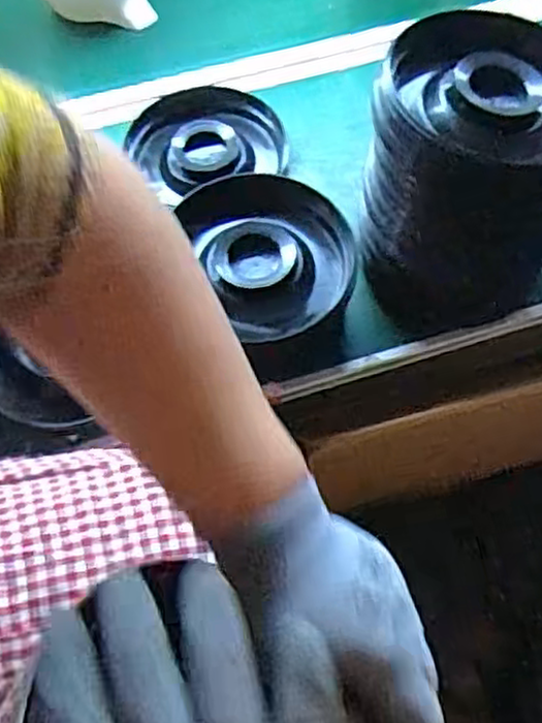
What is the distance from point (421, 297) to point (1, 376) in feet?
1.119

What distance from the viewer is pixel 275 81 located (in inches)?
30.80

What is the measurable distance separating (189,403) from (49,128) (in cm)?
12.9

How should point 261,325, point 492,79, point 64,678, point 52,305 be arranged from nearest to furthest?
point 64,678 → point 52,305 → point 492,79 → point 261,325

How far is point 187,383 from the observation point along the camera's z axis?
1.065 ft

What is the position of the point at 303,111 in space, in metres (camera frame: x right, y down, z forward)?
(0.034, -0.265, 0.765)

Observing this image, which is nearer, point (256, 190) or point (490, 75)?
point (490, 75)

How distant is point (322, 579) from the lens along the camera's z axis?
1.111ft

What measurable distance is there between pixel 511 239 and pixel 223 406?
348mm

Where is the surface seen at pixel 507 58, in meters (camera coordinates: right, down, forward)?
(0.164, -0.209, 0.494)

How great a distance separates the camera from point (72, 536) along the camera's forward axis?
467 mm

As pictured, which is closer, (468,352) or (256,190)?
(256,190)

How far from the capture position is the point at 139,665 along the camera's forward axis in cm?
27.8

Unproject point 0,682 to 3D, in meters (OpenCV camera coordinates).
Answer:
(-0.147, 0.172, 0.434)

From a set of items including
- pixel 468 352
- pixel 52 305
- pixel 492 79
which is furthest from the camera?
pixel 468 352

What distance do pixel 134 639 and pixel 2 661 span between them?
0.640 ft

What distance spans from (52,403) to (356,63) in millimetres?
476

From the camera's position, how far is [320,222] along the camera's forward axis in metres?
0.592

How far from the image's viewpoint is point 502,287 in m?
0.626

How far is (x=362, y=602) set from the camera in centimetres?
34.6

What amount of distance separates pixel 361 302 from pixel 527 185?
0.539 ft

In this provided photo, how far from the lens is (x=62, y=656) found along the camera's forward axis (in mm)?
286

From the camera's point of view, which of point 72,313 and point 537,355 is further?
point 537,355
